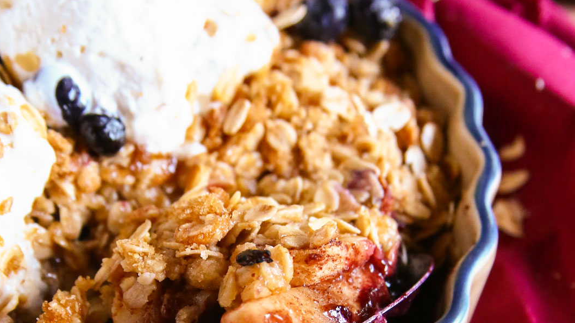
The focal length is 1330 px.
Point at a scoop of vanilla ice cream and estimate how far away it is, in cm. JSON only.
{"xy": [113, 10], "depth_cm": 28.9}
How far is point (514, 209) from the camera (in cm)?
34.3
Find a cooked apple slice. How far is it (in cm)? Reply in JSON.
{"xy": [297, 322], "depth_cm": 25.7}
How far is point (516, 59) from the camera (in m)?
0.35
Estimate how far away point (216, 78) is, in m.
0.30
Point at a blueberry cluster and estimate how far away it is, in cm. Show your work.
Pixel: (351, 14)
Endpoints: (292, 27), (400, 8)
Size in the image = sqrt((400 - 292)^2 + (27 - 8)^2) = 110 px
Real size: about 2.7 cm
Distance from the camera = focal length * real size / size in the image = 1330 * 2.7 / 110 = 32.6 cm
